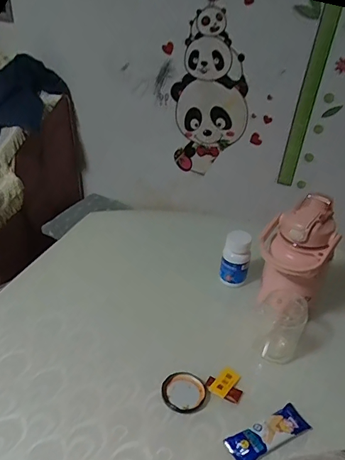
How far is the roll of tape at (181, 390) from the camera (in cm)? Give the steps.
Opposite edges: (161, 393), (208, 393)
Physical size ≈ 7.0 cm
Apparent size = 208 - 161 = 47 px
Focal length ≈ 420 px
Distance from the camera = focal length × physical size / apparent size = 420 × 7.0 / 47 = 62.6 cm
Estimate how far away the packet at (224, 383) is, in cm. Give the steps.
Opposite edges: (208, 378), (242, 395)
Physical size ≈ 5.8 cm
Apparent size = √((242 - 208)² + (395 - 378)²) = 38 px
Distance from the camera = focal length × physical size / apparent size = 420 × 5.8 / 38 = 64.1 cm
